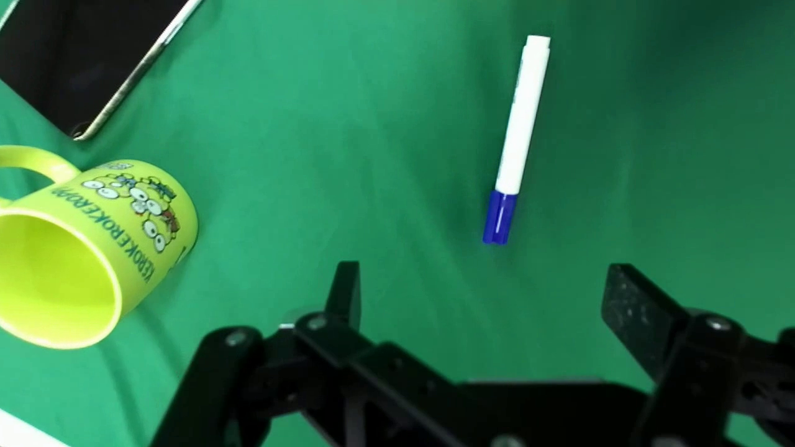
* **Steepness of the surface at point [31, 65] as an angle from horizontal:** 0°
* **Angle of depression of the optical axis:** 66°
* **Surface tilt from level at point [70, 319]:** 79°
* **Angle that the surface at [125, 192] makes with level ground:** 90°
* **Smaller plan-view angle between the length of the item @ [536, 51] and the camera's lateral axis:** 82°
